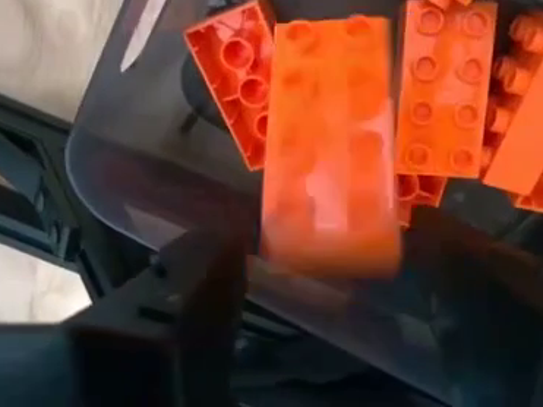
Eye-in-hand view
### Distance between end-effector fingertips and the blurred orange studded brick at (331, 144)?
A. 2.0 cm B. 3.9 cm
A

